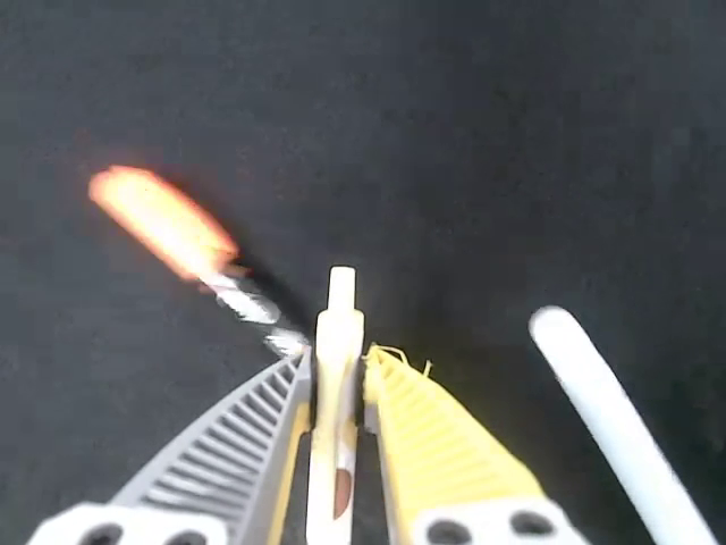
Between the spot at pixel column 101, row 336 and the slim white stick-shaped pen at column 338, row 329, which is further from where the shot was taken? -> The spot at pixel column 101, row 336.
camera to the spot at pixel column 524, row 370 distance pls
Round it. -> 0.14m.
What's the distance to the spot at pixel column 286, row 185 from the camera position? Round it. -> 0.15m.
